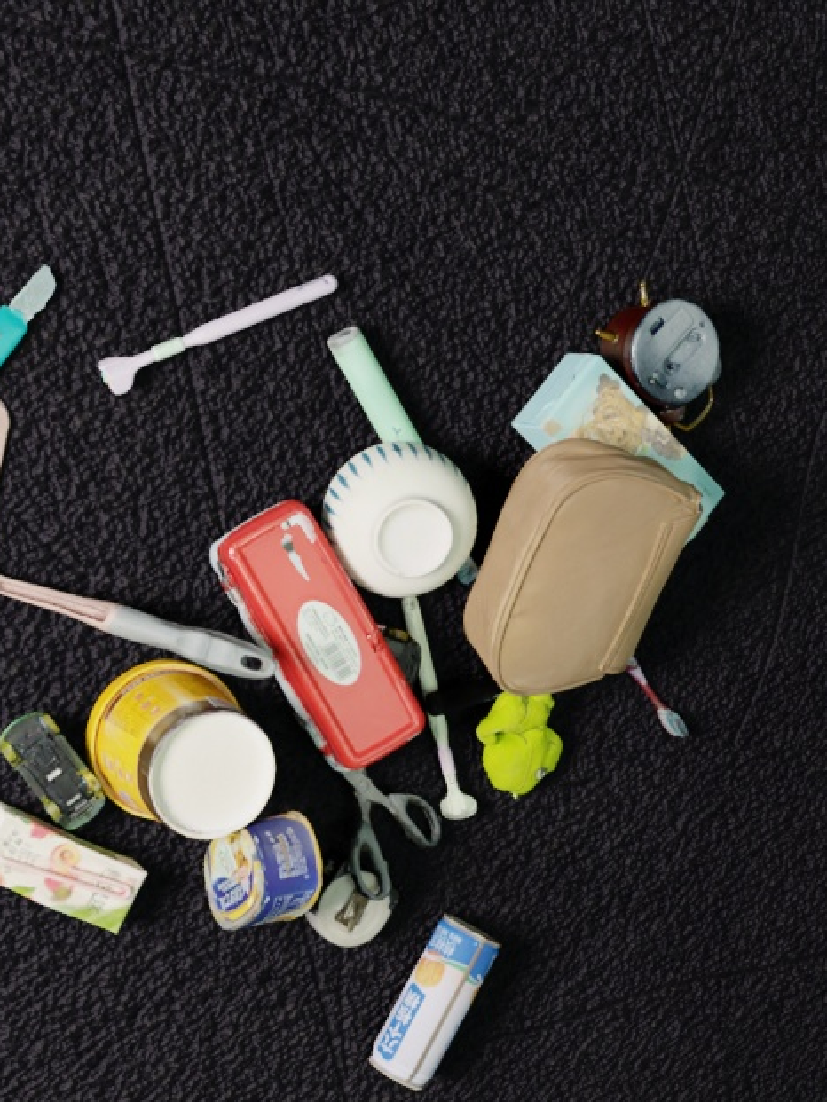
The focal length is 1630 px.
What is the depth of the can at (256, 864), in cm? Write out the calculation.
Opposite edges: (203, 868), (323, 868)
Physical size parallel to the image plane ≈ 8.8 cm
Apparent size = 323 - 203 = 120 px
Depth = focal length × physical size / apparent size = 1630 × 8.8 / 120 = 119.5 cm
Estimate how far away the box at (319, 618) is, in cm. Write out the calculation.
Opposite edges: (250, 518), (386, 757)
Physical size parallel to the image plane ≈ 20.2 cm
Apparent size = √((386 - 250)² + (757 - 518)²) = 275 px
Depth = focal length × physical size / apparent size = 1630 × 20.2 / 275 = 119.7 cm
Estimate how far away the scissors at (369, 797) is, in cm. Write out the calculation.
Opposite edges: (302, 718), (439, 841)
Physical size parallel to the image plane ≈ 14.3 cm
Apparent size = √((439 - 302)² + (841 - 718)²) = 184 px
Depth = focal length × physical size / apparent size = 1630 × 14.3 / 184 = 126.7 cm
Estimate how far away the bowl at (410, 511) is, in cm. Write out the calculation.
Opposite edges: (400, 442), (400, 598)
Physical size parallel to the image plane ≈ 11.6 cm
Apparent size = 598 - 442 = 156 px
Depth = focal length × physical size / apparent size = 1630 × 11.6 / 156 = 121.2 cm
